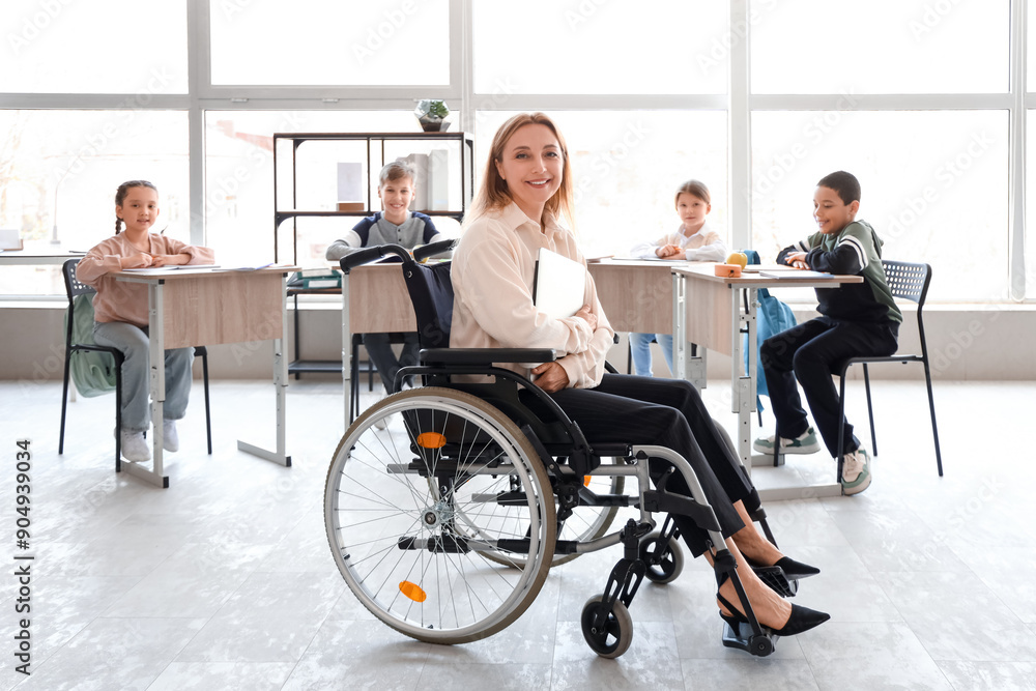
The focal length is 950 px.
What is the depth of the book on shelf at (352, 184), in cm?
501.6
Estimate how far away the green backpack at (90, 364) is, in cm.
338.9
